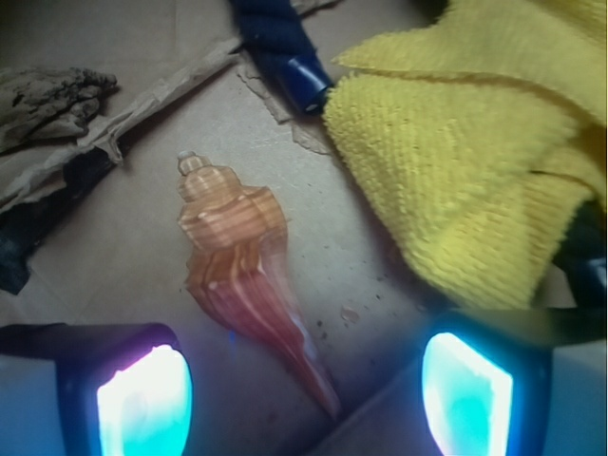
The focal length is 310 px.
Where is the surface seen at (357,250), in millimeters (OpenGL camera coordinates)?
(21, -5, -95)

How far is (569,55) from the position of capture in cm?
6.1

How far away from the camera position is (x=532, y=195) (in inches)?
2.62

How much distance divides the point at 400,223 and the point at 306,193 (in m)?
0.032

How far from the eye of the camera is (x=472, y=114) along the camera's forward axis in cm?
6.6

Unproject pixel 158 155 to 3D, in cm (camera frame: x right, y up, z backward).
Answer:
(-3.9, 2.3, -9.3)

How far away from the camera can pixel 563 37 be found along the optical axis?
6.2 centimetres

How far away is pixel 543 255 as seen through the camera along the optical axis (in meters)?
0.067

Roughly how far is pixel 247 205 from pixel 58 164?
1.90 inches

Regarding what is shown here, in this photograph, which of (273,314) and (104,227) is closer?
(273,314)

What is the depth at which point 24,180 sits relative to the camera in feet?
0.225

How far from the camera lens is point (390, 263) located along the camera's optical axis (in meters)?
0.094

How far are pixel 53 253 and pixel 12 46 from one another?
0.243 ft

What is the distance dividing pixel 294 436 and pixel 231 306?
0.171ft

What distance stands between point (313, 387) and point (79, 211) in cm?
8.6

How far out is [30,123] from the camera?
0.074 metres

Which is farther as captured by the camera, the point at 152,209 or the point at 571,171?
the point at 152,209

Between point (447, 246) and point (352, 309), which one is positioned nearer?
point (447, 246)

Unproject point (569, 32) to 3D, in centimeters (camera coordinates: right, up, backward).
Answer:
(6.5, 4.6, -6.2)

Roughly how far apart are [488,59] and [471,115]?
0.048 ft

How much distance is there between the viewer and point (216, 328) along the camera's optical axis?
0.301ft
